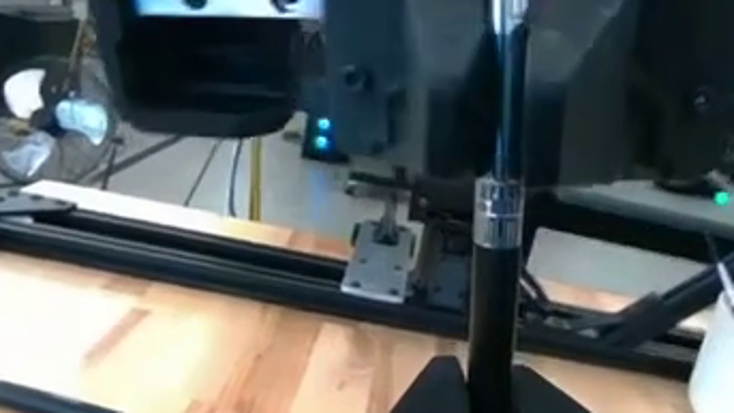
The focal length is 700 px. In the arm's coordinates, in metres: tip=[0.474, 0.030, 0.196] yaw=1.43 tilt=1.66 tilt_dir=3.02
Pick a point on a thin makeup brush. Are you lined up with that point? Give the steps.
Thin makeup brush: at (491, 202)
Where the gripper would land if lowered straight down: (491, 392)
Offset right in the picture ≈ -0.008 m
Offset up in the picture ≈ -0.012 m, ignoring height (the point only appears above the landing spot because of the viewpoint)
Picture right, in the arm's axes = (cos(yaw), sin(yaw)) = (cos(1.43), sin(1.43)) = (0.140, 0.990)
Picture up, in the arm's axes = (-sin(yaw), cos(yaw)) = (-0.990, 0.140)
Move = offset right × picture right + offset up × picture up = -0.008 × (0.140, 0.990) + (-0.012) × (-0.990, 0.140) = (0.011, -0.010) m
Target = tip + move = (0.474, 0.030) + (0.011, -0.010) = (0.485, 0.020) m
Length of the move = √(0.011² + (-0.010)²) = 0.015 m
Lined up (within 0.02 m)? 0.015 < 0.02, so yes
